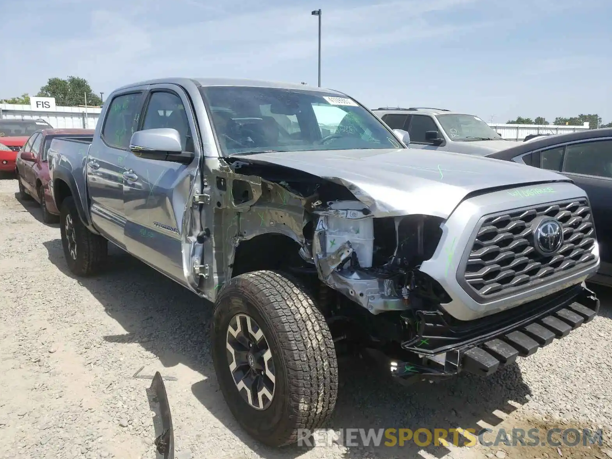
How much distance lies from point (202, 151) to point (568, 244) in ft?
7.22

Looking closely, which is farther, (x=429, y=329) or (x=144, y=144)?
(x=144, y=144)

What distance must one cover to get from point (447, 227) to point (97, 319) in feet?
11.0

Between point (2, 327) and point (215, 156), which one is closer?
point (215, 156)

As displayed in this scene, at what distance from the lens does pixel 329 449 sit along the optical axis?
2.63 meters

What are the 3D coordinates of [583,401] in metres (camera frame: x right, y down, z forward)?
(1.72, 1.06, 3.09)

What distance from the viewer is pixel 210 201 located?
313 cm

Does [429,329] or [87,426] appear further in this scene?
[87,426]

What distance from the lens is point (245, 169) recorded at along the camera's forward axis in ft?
9.79

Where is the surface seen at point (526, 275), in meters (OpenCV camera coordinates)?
(1.07, 0.22, 2.43)

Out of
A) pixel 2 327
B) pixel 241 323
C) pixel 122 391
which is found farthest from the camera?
pixel 2 327

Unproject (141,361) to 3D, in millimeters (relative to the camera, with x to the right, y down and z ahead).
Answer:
(-1184, 954, 3592)

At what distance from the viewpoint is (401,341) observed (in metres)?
2.39

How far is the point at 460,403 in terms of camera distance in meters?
3.08

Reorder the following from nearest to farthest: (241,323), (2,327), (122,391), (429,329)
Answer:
(429,329)
(241,323)
(122,391)
(2,327)

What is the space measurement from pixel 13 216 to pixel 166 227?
24.7 ft

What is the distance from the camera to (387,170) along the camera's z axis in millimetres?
2572

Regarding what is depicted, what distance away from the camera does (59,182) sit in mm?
5731

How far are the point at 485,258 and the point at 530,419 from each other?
4.17 feet

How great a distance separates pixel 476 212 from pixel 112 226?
3309mm

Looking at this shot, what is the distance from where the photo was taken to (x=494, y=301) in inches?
89.3

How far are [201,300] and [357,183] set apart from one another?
116 inches

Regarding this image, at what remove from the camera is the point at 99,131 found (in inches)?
193
